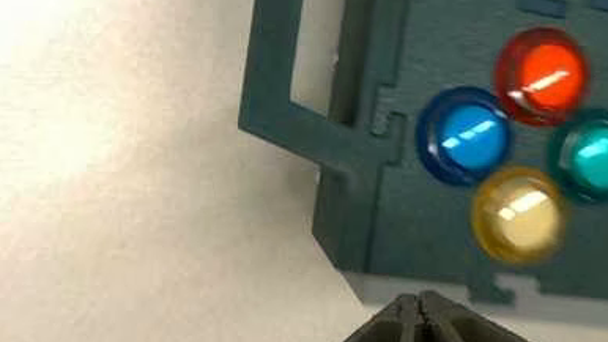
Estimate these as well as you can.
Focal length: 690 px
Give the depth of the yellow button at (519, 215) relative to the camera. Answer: 23.9 centimetres.
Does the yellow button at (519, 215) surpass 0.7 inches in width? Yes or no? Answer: Yes.
